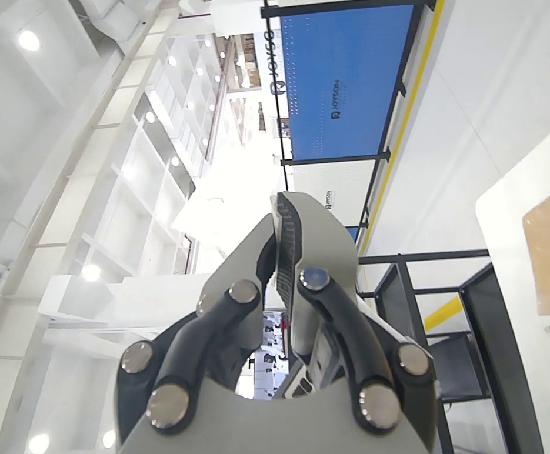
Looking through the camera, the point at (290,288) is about 105mm away.
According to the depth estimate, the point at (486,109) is 1441mm from the camera.
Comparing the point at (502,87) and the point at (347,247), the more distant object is the point at (502,87).
